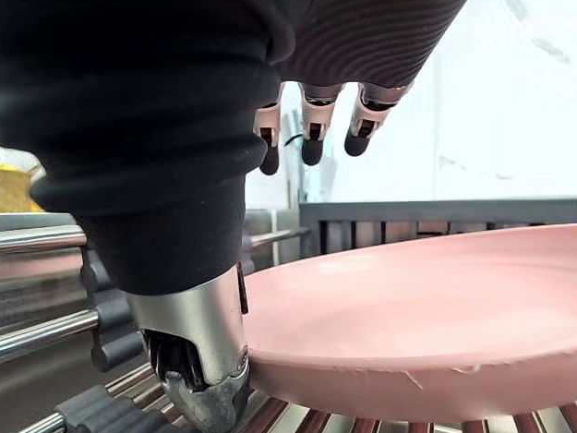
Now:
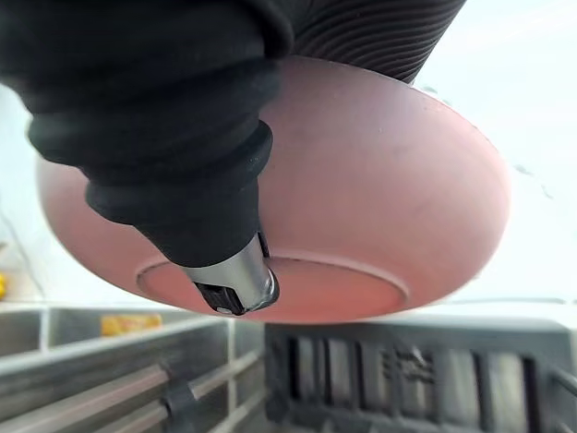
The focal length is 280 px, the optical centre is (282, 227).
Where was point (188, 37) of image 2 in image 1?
on the gripper
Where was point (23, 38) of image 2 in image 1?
on the gripper
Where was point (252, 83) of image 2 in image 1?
on the gripper
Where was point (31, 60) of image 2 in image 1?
on the gripper
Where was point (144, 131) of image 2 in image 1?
on the gripper
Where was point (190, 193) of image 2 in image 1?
on the gripper
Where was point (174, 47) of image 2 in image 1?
on the gripper
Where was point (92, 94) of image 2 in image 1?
on the gripper
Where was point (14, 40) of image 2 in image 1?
on the gripper
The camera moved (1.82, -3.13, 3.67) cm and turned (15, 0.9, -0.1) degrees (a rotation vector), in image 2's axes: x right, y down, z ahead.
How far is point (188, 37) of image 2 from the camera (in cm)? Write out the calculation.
Same point in image 1: it moves with the camera, so can't triangulate
Depth by eye: about 3.6 cm
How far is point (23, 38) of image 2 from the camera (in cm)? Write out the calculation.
Same point in image 1: it moves with the camera, so can't triangulate
Depth by eye: about 3.6 cm
